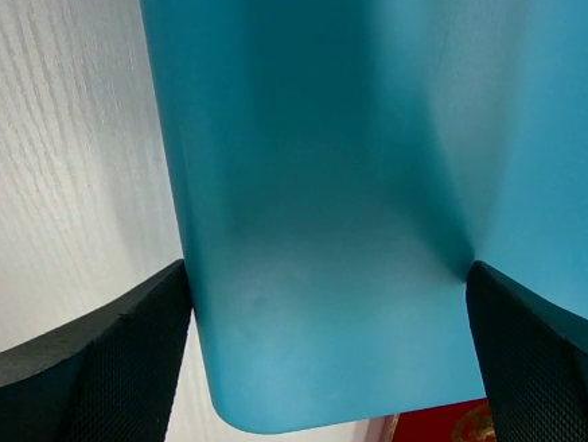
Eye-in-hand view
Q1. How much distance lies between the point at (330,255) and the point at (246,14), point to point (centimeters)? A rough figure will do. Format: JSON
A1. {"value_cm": 6}

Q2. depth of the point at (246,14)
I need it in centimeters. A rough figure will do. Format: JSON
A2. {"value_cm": 10}

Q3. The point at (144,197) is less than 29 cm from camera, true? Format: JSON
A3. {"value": true}

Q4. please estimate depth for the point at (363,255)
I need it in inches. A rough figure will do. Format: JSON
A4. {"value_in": 5}

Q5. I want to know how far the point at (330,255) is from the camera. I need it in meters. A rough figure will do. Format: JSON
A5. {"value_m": 0.13}

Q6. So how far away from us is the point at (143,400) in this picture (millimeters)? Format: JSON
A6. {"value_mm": 107}

